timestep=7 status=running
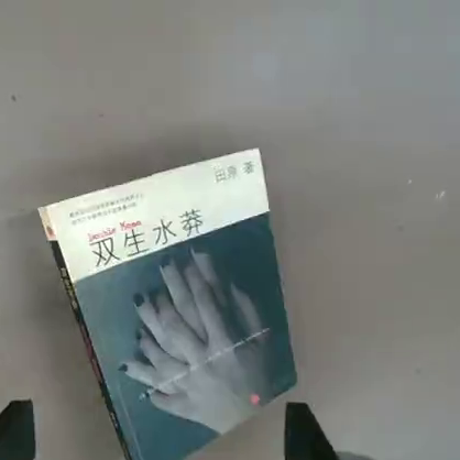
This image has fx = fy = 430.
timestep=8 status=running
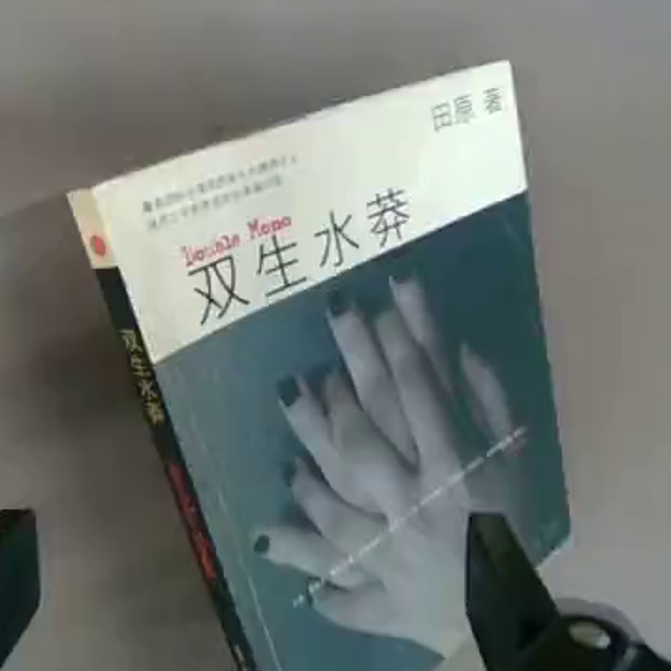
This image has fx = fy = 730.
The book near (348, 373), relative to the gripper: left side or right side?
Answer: right
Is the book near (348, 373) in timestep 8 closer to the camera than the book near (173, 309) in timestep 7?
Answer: yes
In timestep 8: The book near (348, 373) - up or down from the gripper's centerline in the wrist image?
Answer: up
